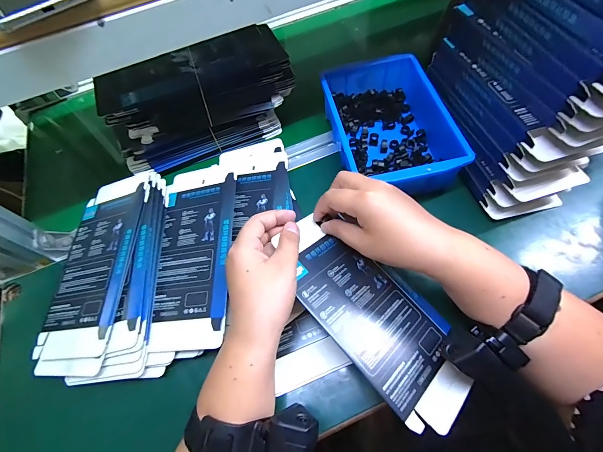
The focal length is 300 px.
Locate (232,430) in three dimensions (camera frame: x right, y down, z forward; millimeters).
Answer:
(-51, 151, 224)

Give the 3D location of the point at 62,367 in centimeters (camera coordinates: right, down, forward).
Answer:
(-25.5, 15.1, 32.3)

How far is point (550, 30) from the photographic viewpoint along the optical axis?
258 mm

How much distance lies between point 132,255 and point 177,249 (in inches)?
1.95

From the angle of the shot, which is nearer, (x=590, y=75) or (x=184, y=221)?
(x=590, y=75)

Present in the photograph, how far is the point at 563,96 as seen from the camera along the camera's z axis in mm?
265

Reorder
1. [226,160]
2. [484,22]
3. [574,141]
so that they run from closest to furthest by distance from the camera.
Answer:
1. [574,141]
2. [484,22]
3. [226,160]

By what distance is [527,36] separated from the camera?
0.279 metres

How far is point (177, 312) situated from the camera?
12.50 inches

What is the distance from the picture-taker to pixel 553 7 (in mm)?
251

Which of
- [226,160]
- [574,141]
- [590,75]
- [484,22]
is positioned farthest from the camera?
[226,160]

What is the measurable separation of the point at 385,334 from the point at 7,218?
1.431ft

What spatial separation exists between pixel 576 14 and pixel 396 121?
8.44 inches

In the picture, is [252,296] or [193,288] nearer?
[252,296]

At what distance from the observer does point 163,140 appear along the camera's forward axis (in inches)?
16.20

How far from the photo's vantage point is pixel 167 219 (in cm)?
37.8

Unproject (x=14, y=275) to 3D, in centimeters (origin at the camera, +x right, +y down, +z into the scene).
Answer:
(-37.9, 6.6, 40.0)

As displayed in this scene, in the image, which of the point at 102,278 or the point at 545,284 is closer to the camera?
the point at 545,284

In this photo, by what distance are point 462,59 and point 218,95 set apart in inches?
11.52

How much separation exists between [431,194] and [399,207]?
0.143 m

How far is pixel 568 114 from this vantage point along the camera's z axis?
266 millimetres

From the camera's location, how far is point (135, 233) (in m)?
0.356

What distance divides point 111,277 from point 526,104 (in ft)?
1.550
